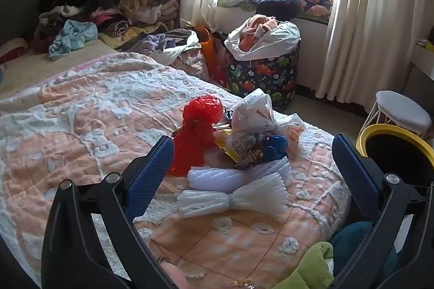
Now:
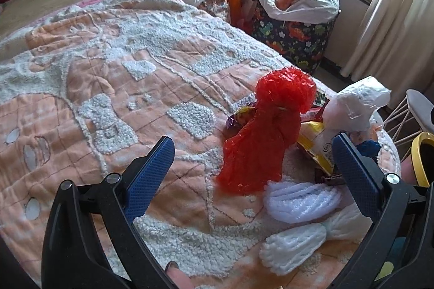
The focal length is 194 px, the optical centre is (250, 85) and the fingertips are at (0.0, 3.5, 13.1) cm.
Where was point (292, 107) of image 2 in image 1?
[202, 119]
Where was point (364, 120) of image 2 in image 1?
[251, 119]
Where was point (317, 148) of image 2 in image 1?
[228, 145]
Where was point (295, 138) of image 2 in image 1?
[209, 139]
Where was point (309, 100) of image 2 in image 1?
[213, 113]
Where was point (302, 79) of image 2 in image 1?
[208, 100]
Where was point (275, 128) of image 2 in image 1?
[193, 134]
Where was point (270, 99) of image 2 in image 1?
[188, 116]
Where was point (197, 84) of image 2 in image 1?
[157, 118]
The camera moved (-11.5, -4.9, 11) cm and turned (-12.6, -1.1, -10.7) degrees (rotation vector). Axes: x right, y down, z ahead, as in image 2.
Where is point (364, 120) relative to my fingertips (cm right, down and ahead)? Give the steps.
Match in image 1: (251, 119)
Lens distortion: too large to triangulate
Depth ≈ 17.9 cm
Right of the camera ≈ 12.2 cm
Down from the camera ≈ 3.7 cm
From the fingertips = (right, down, depth) − fingertips = (12.2, 3.7, 17.9) − (0.0, 3.5, 13.1) = (12.2, 0.2, 4.8) cm
If I closed now, would that point be between the fingertips? no
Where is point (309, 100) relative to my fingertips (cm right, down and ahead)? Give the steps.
Match in image 1: (213, 113)
Lens distortion: small
With the camera's turn undone = (213, 113) rotated by (12.6, 1.1, 10.7) degrees = (216, 63)
Disparity in x = 216 − 309 = -93 px
Pixels from centre = 216 − 250 = -34 px
Depth = (focal length × move right − pixels from centre × move ahead) / disparity = (194 × (-11.5) − (-34) × 11) / (-93) = (-2231 − (-374)) / (-93) = -1857 / (-93) = 20.0 cm
Right of the camera ≈ 6.3 cm
Down from the camera ≈ 1.5 cm
From the fingertips = (right, down, depth) − fingertips = (6.3, 1.5, 20.0) − (0.0, 3.5, 13.1) = (6.3, -2.0, 6.9) cm
If I closed now, would that point be between the fingertips? no
